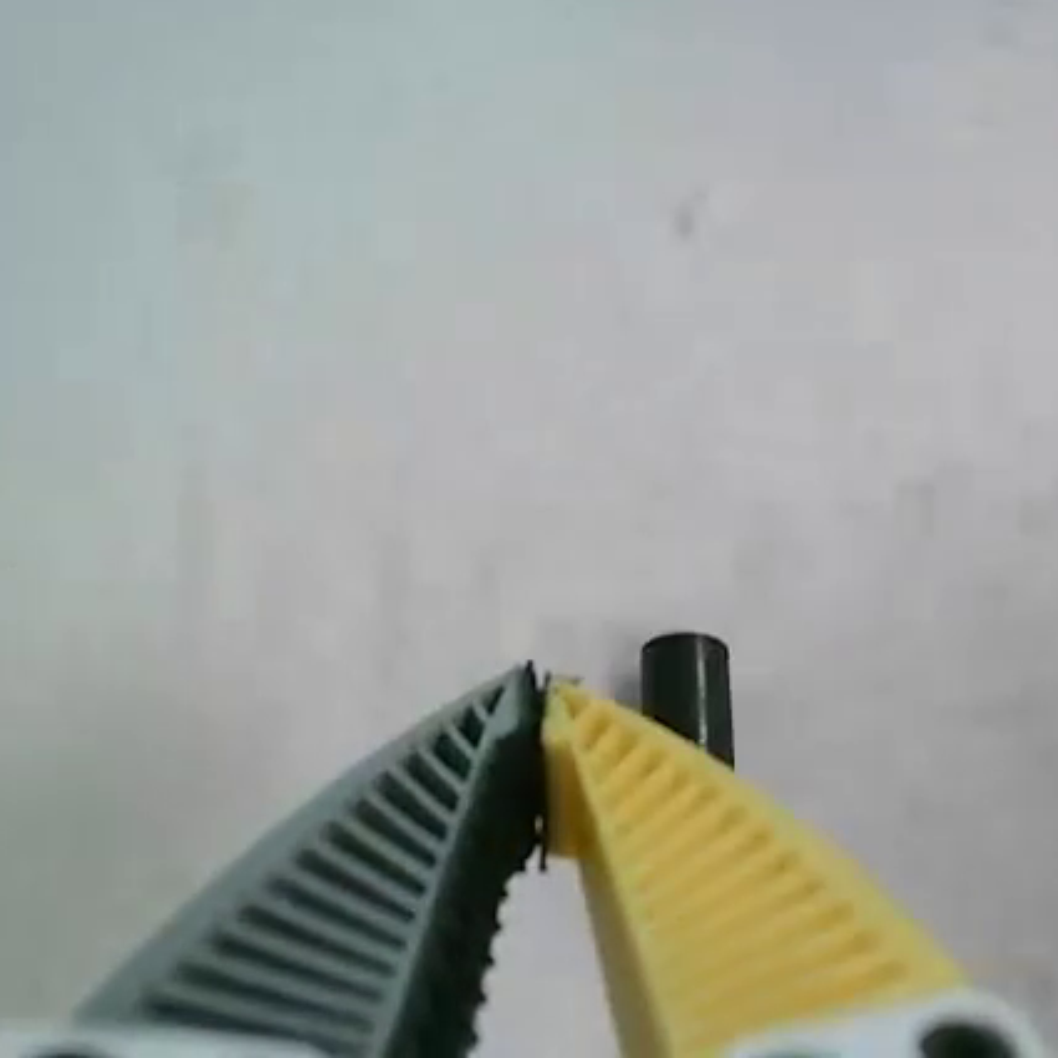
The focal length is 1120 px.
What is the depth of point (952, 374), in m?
0.29
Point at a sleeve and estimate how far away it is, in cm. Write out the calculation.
Location: (688, 693)
Edges: (641, 700), (730, 700)
Apparent size = 730 - 641 = 89 px
Actual size: about 1.8 cm
Depth = focal length * actual size / apparent size = 1120 * 1.8 / 89 = 22.7 cm
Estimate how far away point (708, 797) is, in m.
0.10
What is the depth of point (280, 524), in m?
0.26
